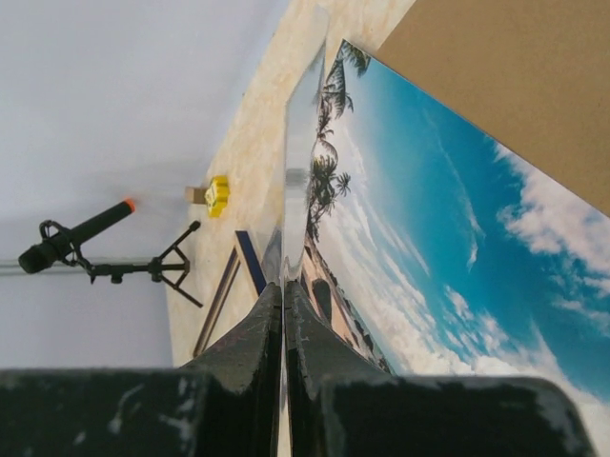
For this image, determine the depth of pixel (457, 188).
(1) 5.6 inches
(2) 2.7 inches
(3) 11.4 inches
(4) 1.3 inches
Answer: (3)
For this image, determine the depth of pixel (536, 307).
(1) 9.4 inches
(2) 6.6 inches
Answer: (1)
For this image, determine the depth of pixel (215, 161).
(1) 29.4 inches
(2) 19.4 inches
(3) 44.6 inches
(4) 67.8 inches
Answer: (1)
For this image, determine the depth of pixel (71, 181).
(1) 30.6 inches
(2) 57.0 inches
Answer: (1)
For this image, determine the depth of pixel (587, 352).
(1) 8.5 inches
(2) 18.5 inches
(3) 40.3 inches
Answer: (1)
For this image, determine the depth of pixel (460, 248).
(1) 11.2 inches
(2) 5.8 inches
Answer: (1)
